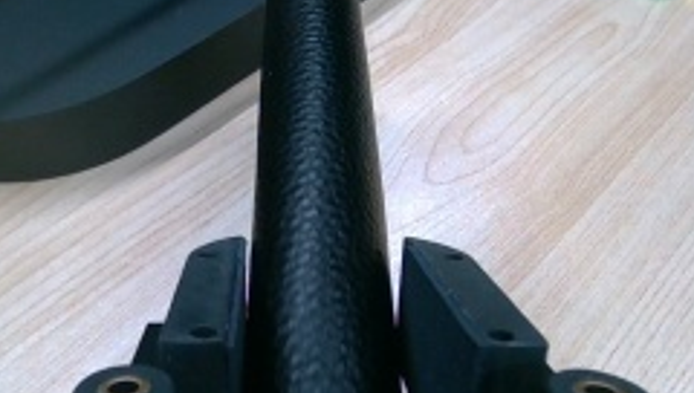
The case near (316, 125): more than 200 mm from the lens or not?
No.
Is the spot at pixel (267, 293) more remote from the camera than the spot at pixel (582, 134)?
No.
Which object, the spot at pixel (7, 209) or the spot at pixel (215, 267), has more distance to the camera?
spot at pixel (7, 209)
